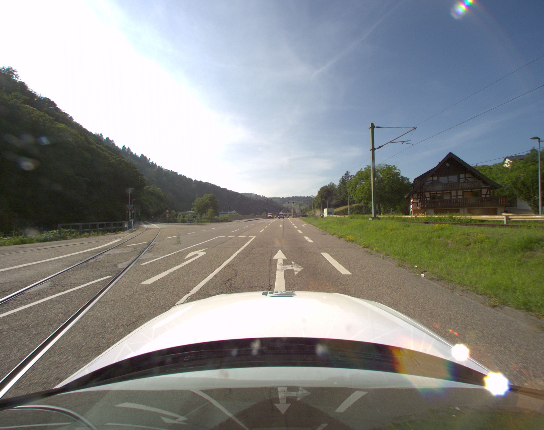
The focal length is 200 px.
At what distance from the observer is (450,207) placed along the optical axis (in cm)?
2793

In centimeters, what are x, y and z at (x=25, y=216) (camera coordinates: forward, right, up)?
(5426, -6686, -63)

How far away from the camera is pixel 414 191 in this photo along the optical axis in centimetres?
3180

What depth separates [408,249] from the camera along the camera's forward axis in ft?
22.2

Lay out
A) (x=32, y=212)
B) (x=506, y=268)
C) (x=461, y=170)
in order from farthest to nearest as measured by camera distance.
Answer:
(x=32, y=212) → (x=461, y=170) → (x=506, y=268)

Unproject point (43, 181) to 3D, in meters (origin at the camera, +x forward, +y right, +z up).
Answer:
(57.64, -65.67, 9.01)

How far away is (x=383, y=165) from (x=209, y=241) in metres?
49.1

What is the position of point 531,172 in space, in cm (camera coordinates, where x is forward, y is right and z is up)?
(2122, 2664, 421)

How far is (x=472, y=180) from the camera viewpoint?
93.1ft

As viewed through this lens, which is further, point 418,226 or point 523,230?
point 418,226

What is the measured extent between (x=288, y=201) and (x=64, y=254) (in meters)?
73.4

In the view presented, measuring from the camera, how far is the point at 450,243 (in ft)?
22.0

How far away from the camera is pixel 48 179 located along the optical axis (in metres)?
68.0

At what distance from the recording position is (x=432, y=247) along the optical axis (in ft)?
21.6

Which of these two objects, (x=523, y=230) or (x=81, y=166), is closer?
(x=523, y=230)

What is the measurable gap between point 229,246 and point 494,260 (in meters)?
8.52

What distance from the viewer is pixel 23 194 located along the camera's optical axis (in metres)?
60.9

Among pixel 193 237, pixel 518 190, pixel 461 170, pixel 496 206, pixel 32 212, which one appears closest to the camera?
pixel 193 237

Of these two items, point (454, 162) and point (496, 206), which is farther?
point (454, 162)

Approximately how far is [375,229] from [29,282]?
13196mm

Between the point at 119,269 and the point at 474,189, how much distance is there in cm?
4104

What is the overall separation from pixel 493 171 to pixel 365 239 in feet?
210

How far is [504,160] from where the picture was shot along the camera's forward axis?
154 ft
